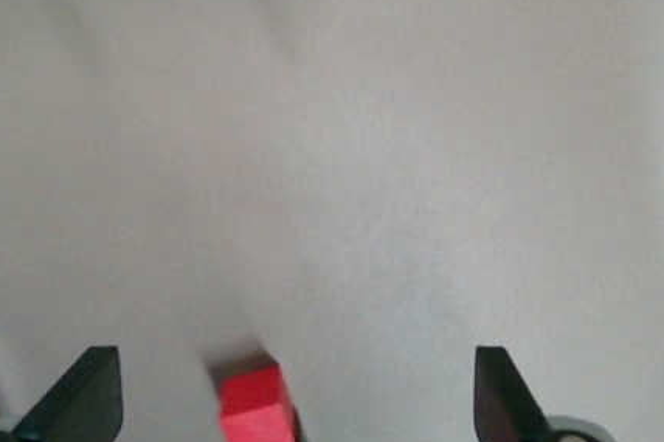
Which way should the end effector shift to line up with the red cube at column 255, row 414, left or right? I'm going with left.
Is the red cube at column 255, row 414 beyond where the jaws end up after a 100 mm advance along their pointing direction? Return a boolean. True
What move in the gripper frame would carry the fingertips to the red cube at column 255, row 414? The gripper should go 32 mm to the left, 83 mm down and 140 mm forward.
